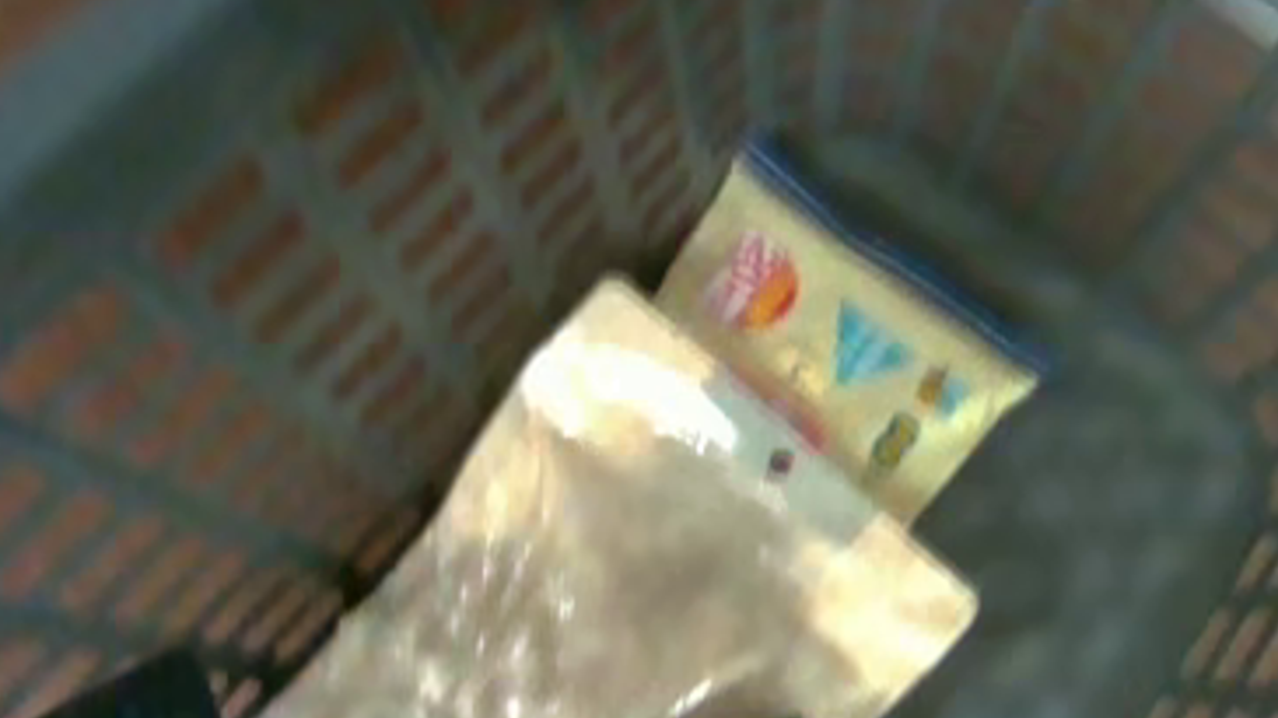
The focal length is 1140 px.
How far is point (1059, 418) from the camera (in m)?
0.424
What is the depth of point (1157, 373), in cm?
43.0
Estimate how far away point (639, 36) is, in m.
0.319
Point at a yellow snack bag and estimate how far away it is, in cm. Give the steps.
Location: (870, 351)
Endpoints: (707, 215), (977, 444)
Apparent span = √((977 − 707)² + (444 − 215)²) = 354 px
True span ≈ 12.8 cm
Depth = focal length × true span ÷ apparent span = 1140 × 12.8 ÷ 354 = 41.2 cm
